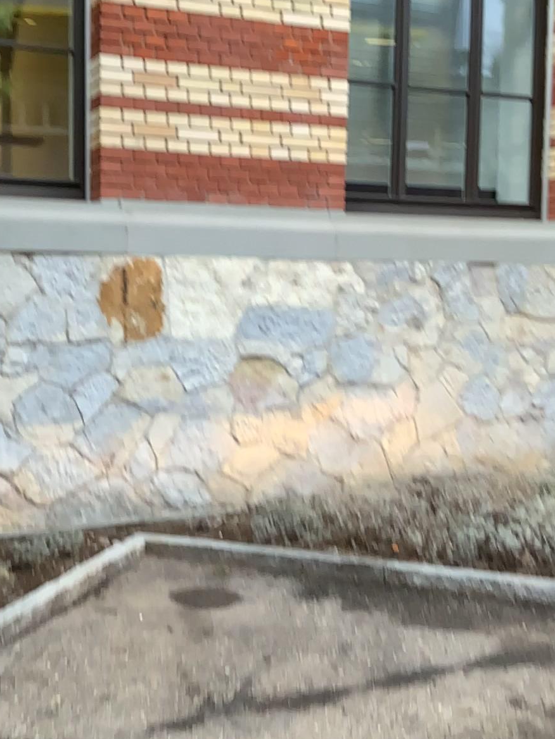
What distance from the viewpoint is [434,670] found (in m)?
3.80

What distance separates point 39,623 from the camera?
4097 mm

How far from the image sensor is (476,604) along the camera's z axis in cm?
446

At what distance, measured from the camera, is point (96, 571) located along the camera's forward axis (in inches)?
185

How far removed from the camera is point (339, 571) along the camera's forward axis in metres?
4.87

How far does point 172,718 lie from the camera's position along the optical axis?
335 centimetres
